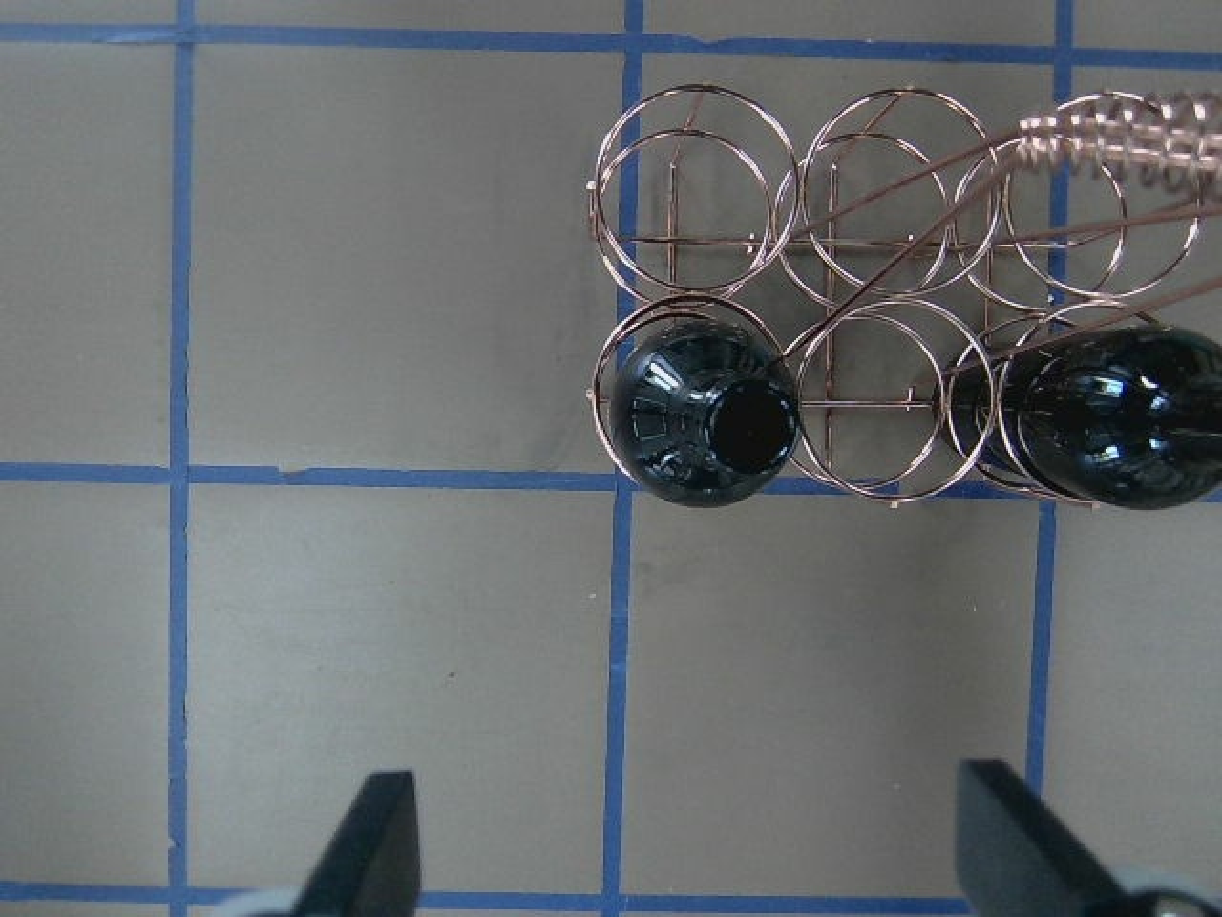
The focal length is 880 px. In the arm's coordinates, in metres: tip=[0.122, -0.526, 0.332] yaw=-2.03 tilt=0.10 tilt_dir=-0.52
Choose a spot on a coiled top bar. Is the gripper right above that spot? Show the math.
Coiled top bar: pixel (1165, 142)
Going straight down, the gripper lands at: (636, 568)
Offset right in the picture ≈ 0.091 m
Offset up in the picture ≈ 0.116 m
Picture right, in the arm's axes = (cos(yaw), sin(yaw)) = (cos(-2.03), sin(-2.03)) = (-0.443, -0.896)
Picture up, in the arm's axes = (-sin(yaw), cos(yaw)) = (0.896, -0.443)
Move = offset right × picture right + offset up × picture up = 0.091 × (-0.443, -0.896) + 0.116 × (0.896, -0.443) = (0.064, -0.133) m
Target = tip + move = (0.122, -0.526) + (0.064, -0.133) = (0.186, -0.659) m
Distance to move = √(0.064² + (-0.133)²) = 0.148 m
Lined up (within 0.02 m)? 0.148 ≥ 0.02, so no
